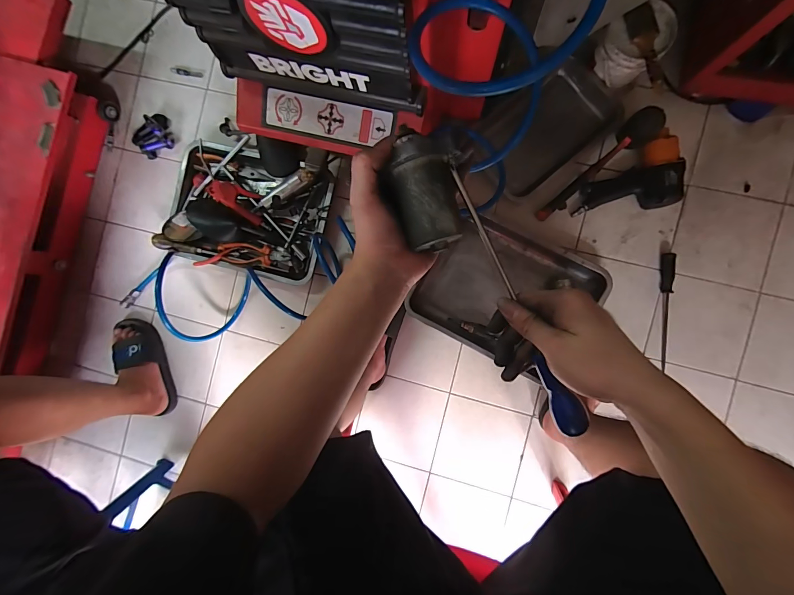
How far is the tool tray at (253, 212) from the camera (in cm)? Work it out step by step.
Edge pixels: (175, 192), (327, 221)
Actual span across the line of sight ≈ 37.5 cm
Apparent span = sqrt((327 - 175)^2 + (221 - 192)^2) = 155 px
Focal length ≈ 340 px
Distance = focal length * actual span / apparent span = 340 * 37.5 / 155 = 82.3 cm
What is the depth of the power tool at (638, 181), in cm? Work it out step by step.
Edge pixels: (571, 215), (678, 140)
Actual span across the line of sight ≈ 28.7 cm
Apparent span = sqrt((678 - 571)^2 + (215 - 140)^2) = 131 px
Distance = focal length * actual span / apparent span = 340 * 28.7 / 131 = 74.5 cm
